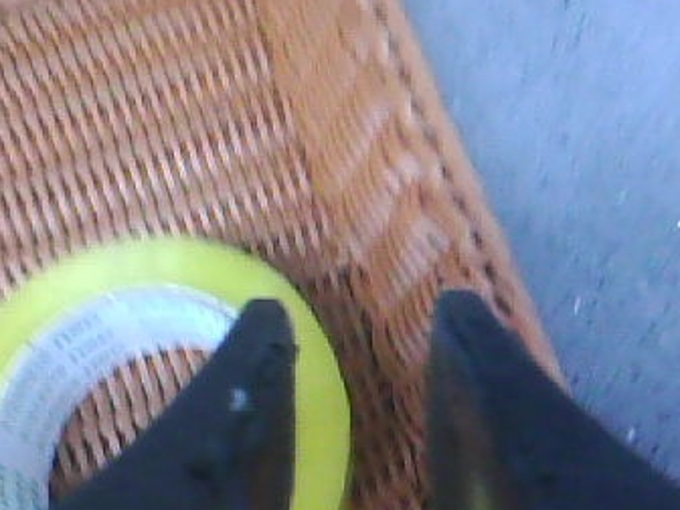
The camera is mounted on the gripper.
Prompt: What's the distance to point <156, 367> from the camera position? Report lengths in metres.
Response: 0.325

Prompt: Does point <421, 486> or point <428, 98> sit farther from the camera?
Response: point <428, 98>

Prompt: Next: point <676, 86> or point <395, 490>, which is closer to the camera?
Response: point <395, 490>

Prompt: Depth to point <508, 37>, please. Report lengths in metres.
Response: 0.375

